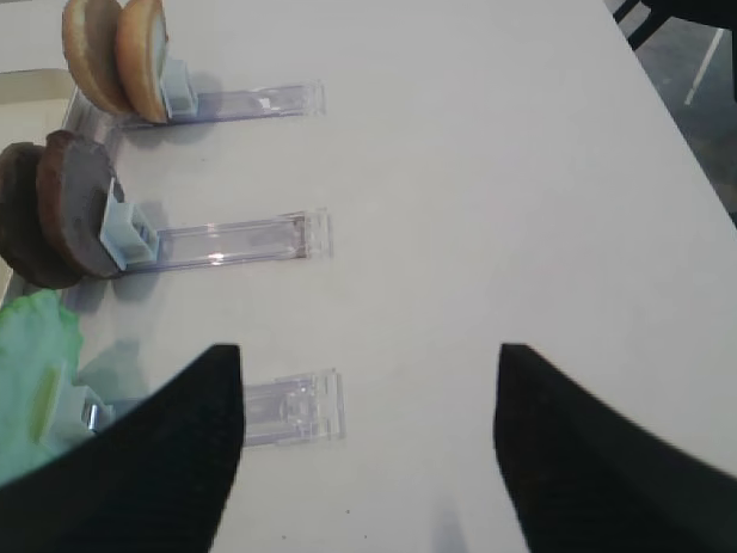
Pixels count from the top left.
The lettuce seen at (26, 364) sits 28.2 centimeters from the camera.
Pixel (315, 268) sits 39.0 centimeters from the camera.
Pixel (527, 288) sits 37.3 centimeters from the camera.
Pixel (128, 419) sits 8.8 centimeters from the camera.
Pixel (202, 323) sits 36.9 centimeters from the camera.
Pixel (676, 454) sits 7.8 centimeters from the camera.
